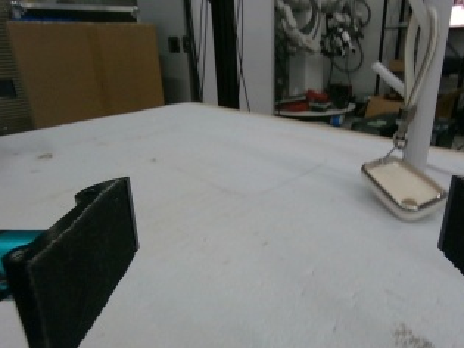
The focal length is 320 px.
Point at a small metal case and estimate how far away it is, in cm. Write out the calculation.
Position in the image: (410, 195)
Edges: (367, 164), (433, 211)
Size in pixels = sqrt((433 - 367)**2 + (211 - 164)**2) = 81 px
Real size ~ 6.6 cm
Distance = focal length * real size / size in pixels = 320 * 6.6 / 81 = 26.1 cm
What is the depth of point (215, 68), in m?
1.473
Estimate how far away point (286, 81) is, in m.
3.140
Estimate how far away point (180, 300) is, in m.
0.182
